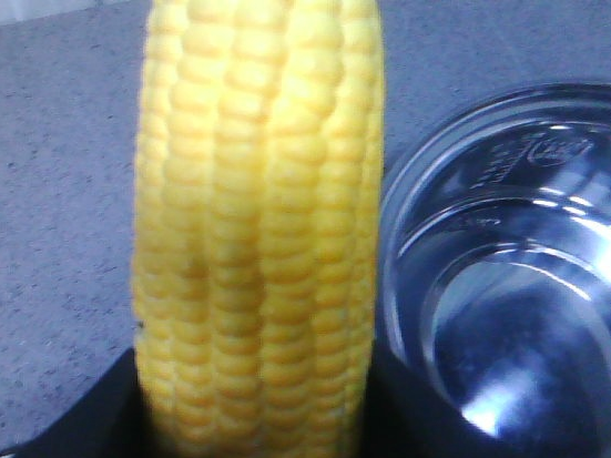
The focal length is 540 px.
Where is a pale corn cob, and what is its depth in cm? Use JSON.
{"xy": [260, 146], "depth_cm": 8.1}
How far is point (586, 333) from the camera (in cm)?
33.3
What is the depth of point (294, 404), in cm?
9.0
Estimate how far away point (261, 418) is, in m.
0.09
